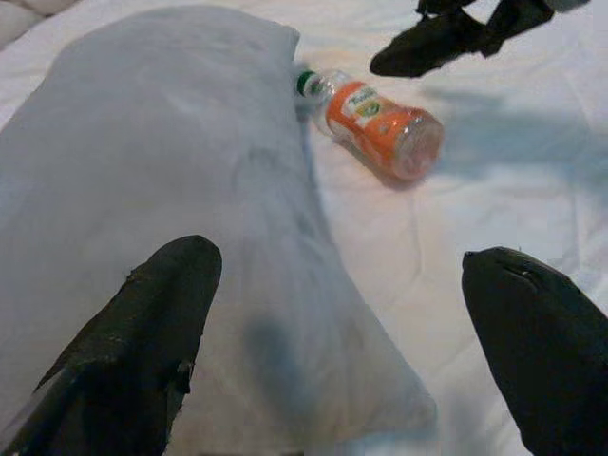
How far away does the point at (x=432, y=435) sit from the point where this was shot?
It's about 252 mm away.
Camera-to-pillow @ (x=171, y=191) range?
Roughly 186 mm from the viewpoint.
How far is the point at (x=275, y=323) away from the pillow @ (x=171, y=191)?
roughly 81 mm
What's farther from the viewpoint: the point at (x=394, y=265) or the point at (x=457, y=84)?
The point at (x=457, y=84) is further.
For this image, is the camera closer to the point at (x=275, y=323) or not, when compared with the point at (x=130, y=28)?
Yes
